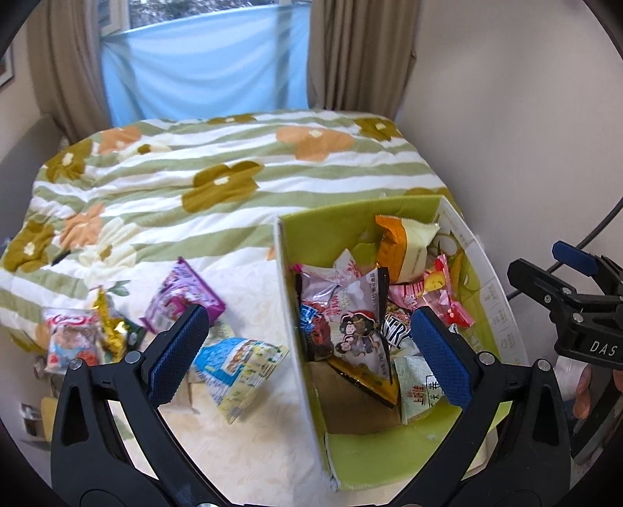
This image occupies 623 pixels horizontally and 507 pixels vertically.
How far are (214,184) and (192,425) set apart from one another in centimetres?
71.3

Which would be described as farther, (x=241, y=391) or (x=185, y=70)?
(x=185, y=70)

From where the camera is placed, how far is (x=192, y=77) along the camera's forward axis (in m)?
1.040

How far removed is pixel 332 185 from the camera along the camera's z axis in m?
0.812

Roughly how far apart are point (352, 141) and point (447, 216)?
738 mm

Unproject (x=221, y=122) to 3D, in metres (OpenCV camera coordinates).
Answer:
(-0.440, -0.579, 1.024)

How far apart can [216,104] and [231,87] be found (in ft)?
0.462

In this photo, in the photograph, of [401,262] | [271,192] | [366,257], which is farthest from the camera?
[271,192]

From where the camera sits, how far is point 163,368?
0.064 metres

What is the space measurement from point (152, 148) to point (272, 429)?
3.609 ft

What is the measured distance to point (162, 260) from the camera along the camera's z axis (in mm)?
595

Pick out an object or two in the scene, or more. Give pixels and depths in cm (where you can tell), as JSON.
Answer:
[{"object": "box", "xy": [290, 311]}, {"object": "snack packets", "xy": [351, 311], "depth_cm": 21.7}]

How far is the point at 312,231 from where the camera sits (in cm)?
30.0

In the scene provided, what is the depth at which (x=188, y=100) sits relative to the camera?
45.13 inches

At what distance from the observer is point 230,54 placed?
998 mm

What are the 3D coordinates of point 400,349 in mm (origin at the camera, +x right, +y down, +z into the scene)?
(103, 126, 241)

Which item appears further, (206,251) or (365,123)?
(365,123)

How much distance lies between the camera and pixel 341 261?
1.080 feet
